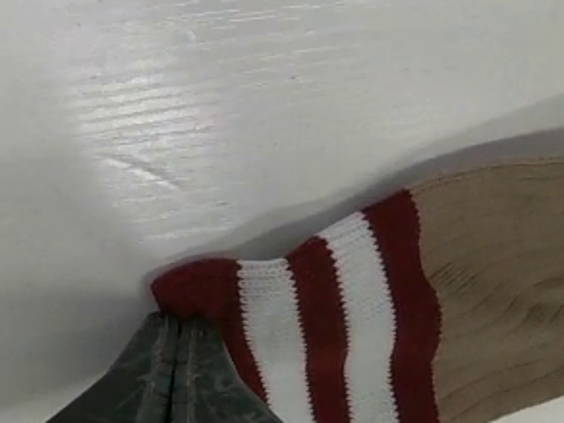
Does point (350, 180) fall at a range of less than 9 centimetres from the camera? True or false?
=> False
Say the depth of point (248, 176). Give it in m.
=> 0.142 metres.
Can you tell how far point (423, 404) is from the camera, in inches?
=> Looks like 7.0 inches.
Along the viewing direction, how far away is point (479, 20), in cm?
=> It's 15.0 centimetres away.
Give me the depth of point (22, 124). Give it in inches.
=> That's 4.7 inches.
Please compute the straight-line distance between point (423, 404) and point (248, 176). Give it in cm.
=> That's roughly 7.3 centimetres.
